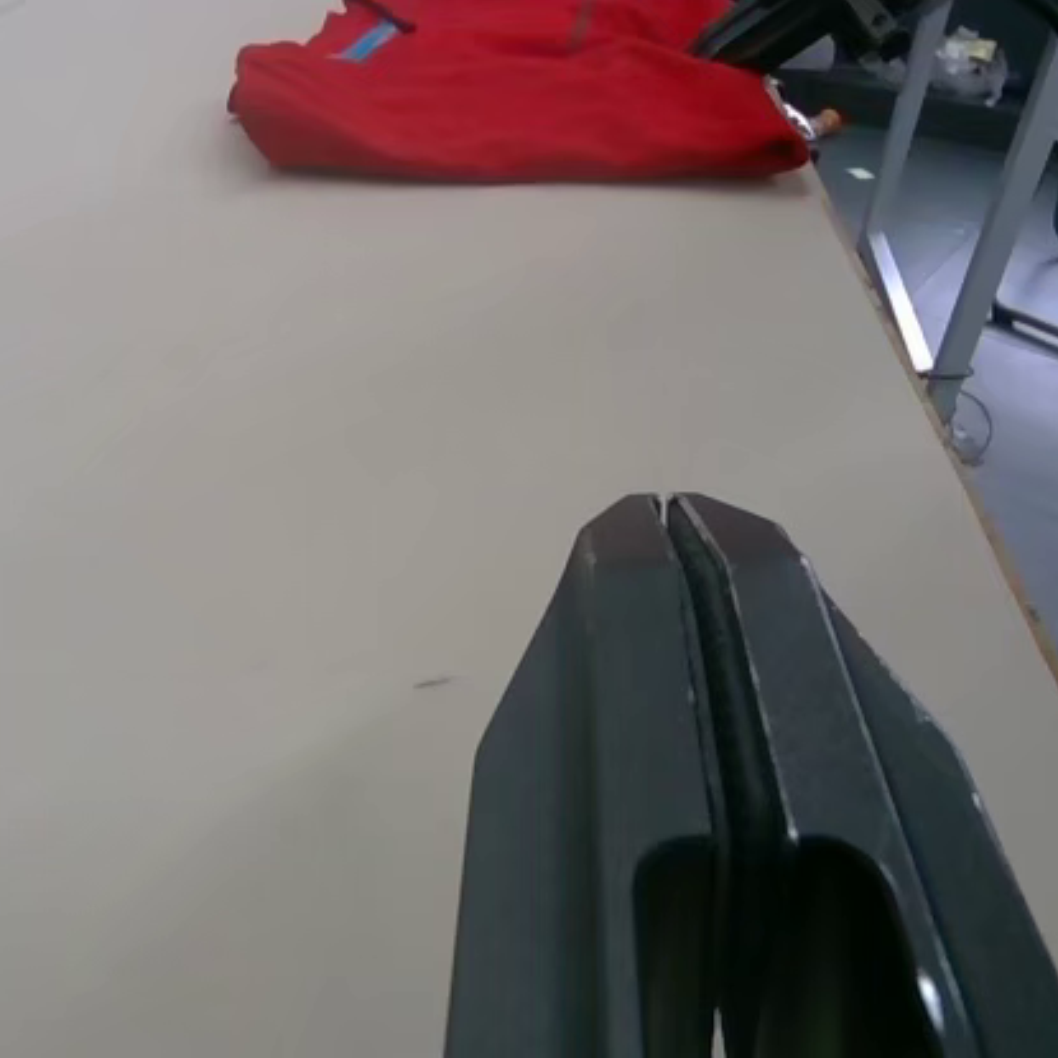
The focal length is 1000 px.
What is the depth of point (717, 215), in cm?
34.1
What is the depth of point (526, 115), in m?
0.377
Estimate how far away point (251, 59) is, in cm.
38.0
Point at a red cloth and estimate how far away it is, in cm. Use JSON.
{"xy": [467, 75], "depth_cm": 40.1}
